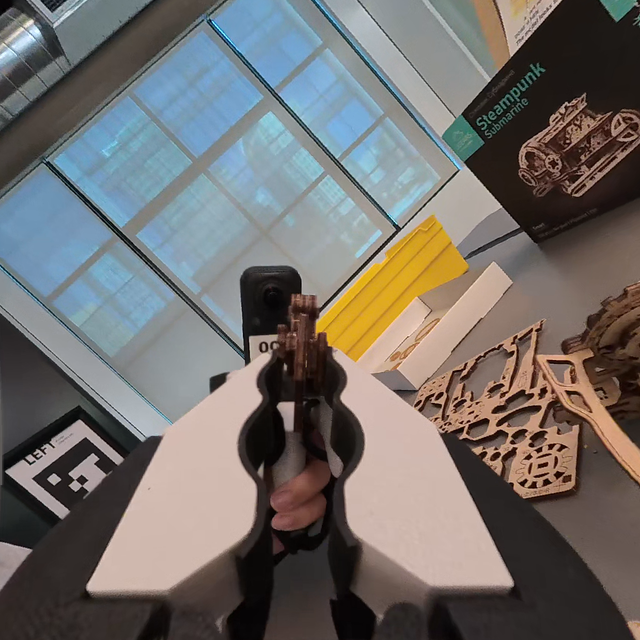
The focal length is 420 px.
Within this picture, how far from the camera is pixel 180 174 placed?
3.17 meters

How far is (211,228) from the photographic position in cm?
315.9

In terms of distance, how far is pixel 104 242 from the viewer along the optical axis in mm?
2976

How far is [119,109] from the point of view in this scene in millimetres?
3140

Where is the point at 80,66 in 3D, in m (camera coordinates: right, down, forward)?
(-1.600, -1.604, 3.000)

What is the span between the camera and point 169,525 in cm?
6.7

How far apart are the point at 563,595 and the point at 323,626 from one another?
235 millimetres

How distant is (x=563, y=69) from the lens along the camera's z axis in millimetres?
391

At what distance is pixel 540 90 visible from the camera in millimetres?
416

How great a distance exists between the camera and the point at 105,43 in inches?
120.34

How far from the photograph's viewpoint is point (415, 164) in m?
3.57

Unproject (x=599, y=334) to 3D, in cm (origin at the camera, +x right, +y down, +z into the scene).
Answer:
(11.1, 0.9, 17.3)

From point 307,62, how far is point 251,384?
3876 mm

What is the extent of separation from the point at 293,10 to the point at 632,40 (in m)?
3.80

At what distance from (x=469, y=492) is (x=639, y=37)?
0.40m

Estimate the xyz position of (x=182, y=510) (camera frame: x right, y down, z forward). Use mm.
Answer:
(-26, 36, 71)
